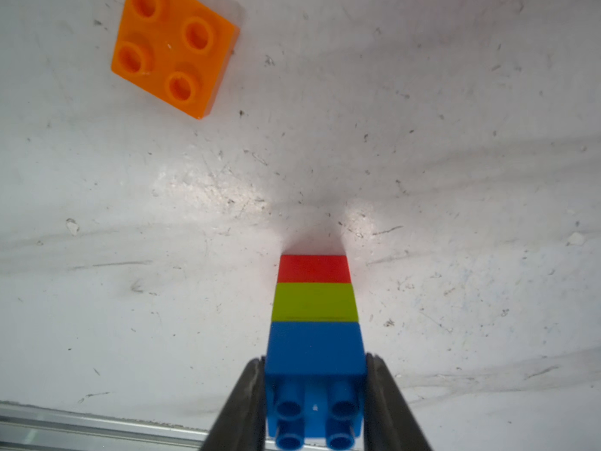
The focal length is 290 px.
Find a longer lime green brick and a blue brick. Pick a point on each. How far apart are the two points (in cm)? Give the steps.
Longer lime green brick: pixel (306, 301), depth ≈ 10.9 cm
Blue brick: pixel (314, 362), depth ≈ 8.6 cm
Difference across the image ≈ 1.1 cm
Depth difference = 10.9 − 8.6 = 2.3 cm
Total distance = √(difference across the image² + depth difference²) = √(1.1² + 2.3²) = 2.5 cm
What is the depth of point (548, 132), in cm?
11.6
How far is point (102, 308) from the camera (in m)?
0.149
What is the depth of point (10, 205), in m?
0.126
